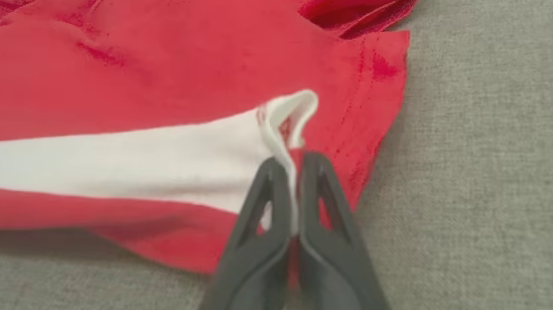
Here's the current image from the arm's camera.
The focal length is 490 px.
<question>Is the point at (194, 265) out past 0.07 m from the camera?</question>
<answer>yes</answer>
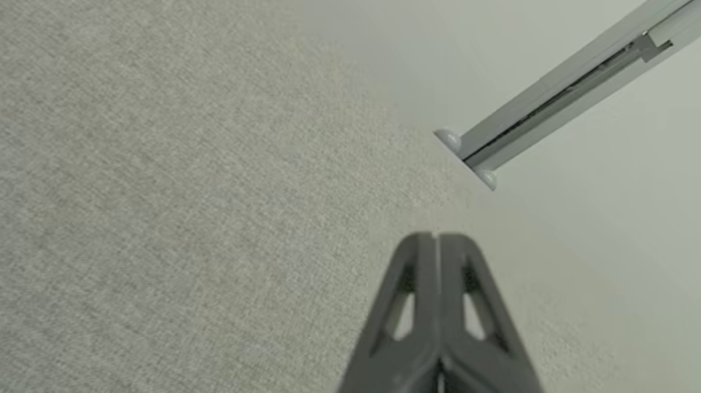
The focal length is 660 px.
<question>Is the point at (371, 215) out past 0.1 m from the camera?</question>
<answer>yes</answer>
